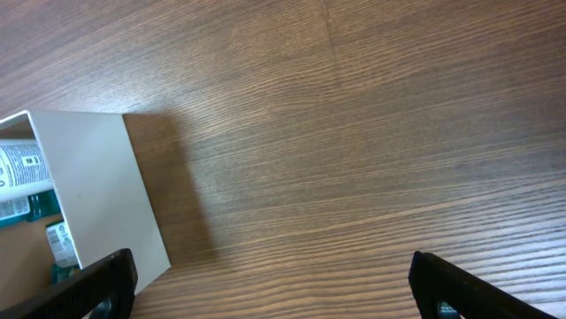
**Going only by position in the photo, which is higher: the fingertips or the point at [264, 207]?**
The point at [264, 207].

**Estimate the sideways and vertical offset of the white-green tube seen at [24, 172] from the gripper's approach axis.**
Left 225 mm and down 43 mm.

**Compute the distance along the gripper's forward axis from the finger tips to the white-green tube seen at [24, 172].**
148 mm.

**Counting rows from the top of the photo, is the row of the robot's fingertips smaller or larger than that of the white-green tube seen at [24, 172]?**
Larger.

